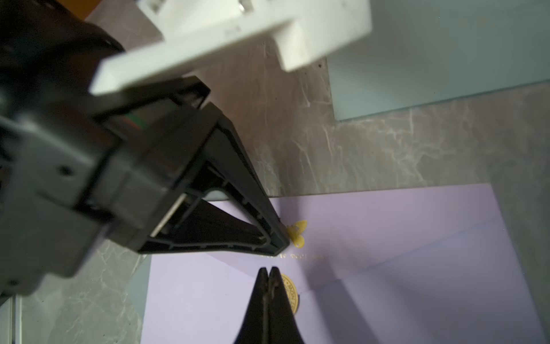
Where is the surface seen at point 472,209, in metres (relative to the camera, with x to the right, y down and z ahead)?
(0.108, 0.021, 0.102)

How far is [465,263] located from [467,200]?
0.03m

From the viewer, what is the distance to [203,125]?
0.08 meters

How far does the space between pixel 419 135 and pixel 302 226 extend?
9.1cm

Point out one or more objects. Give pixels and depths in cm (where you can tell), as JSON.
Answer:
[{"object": "teal sheet", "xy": [431, 59], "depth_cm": 12.9}, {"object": "round gold seal", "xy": [291, 293]}, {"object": "gold butterfly", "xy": [297, 234], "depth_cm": 12.7}]

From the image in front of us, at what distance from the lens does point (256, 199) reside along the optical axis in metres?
0.10

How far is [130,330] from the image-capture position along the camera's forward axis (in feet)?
0.49

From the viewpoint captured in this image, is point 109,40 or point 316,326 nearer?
point 109,40

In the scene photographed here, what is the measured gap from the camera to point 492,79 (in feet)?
0.38

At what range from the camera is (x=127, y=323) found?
15.3 cm

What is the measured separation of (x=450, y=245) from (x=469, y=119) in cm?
7.0

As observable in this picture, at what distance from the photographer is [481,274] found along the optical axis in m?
0.09

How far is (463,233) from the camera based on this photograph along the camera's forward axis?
0.10m

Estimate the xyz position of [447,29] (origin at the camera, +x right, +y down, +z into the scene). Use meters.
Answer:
(0.122, -0.088, 0.131)

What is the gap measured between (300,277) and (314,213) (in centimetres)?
3.7

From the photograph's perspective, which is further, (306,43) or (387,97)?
(387,97)

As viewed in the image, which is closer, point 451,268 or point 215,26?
point 215,26

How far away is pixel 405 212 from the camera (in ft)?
0.36
